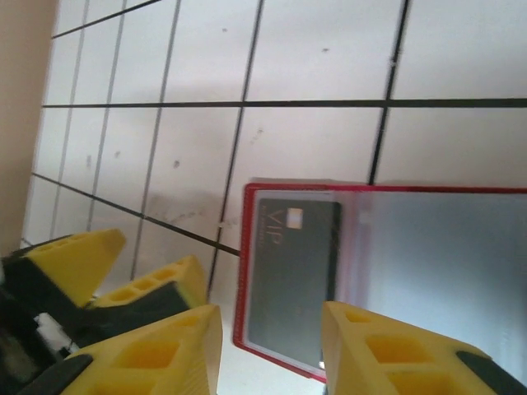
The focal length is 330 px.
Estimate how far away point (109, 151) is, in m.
0.34
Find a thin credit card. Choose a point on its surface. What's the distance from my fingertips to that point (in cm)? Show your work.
Where the fingertips would meet: pixel (270, 320), depth ≈ 9.3 cm
Thin credit card: pixel (295, 250), depth ≈ 18.3 cm
Forward = object depth - fingertip depth = 18.3 - 9.3 = 9.0 cm
Right of the fingertips ≈ 1.6 cm
Down from the fingertips ≈ -0.6 cm
Straight-line distance = √(forward² + right² + down²) = √(9.0² + 1.6² + (-0.6)²) = 9.2 cm
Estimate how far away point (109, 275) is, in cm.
32.3
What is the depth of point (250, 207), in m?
0.21
